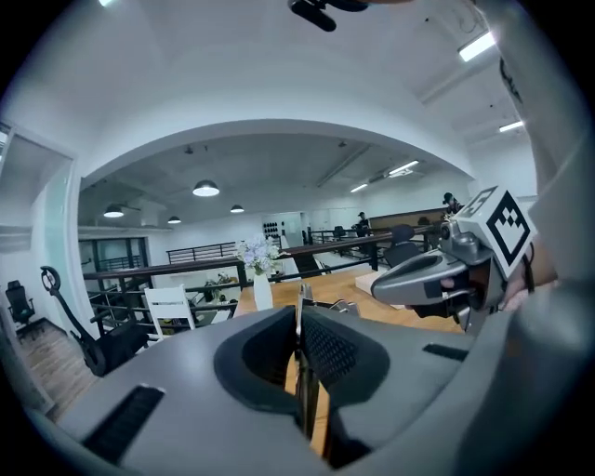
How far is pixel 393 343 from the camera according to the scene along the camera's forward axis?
0.146ft

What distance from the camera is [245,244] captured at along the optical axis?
46.3 centimetres

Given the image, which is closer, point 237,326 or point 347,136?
point 237,326

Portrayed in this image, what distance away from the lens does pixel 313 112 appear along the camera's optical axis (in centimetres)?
107.5

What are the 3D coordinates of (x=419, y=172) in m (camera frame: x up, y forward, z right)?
(2.387, 3.848, 4.487)

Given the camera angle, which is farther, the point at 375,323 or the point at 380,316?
the point at 380,316

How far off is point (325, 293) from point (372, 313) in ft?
0.978

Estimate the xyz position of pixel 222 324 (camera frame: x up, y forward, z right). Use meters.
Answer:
(-0.049, 0.067, -0.041)

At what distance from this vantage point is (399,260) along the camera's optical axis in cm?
101.7

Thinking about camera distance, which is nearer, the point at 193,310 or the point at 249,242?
the point at 249,242

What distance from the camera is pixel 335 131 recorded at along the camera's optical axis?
1224mm

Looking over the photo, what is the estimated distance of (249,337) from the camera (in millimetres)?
59

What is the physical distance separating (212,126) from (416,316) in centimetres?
181.9

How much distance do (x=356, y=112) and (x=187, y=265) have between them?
7.443 ft

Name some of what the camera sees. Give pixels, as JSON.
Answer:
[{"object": "clip", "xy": [302, 297]}]

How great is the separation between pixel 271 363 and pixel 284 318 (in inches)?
1.27

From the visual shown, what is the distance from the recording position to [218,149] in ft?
8.672

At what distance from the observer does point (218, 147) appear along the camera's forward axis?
8.447ft
